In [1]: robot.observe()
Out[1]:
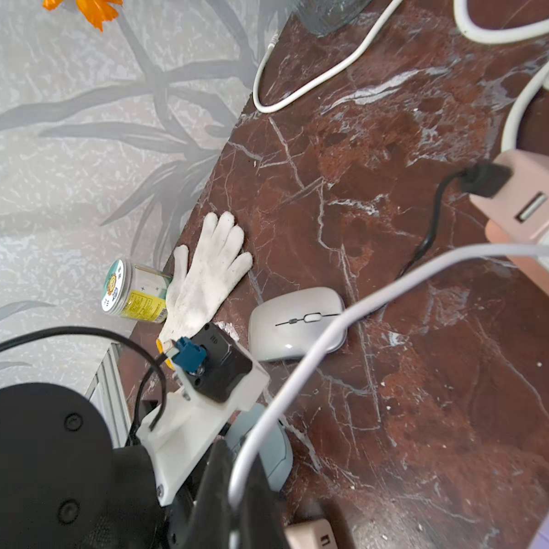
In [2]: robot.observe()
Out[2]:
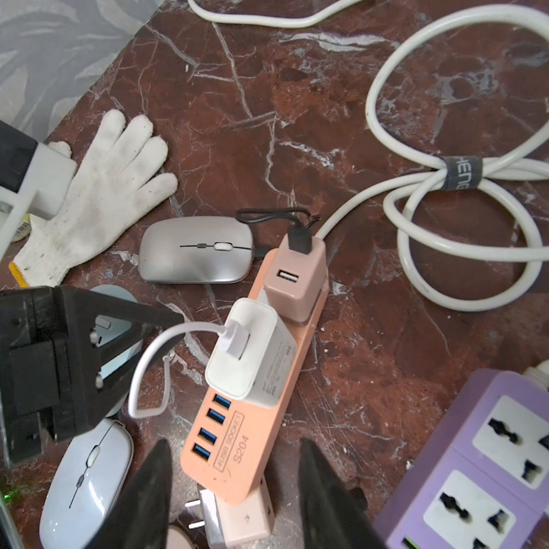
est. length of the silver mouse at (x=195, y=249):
10.2 centimeters
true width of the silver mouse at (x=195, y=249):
5.6 centimeters
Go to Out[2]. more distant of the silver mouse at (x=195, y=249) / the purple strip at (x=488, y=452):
The silver mouse
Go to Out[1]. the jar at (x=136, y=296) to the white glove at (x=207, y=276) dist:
11.1 centimeters
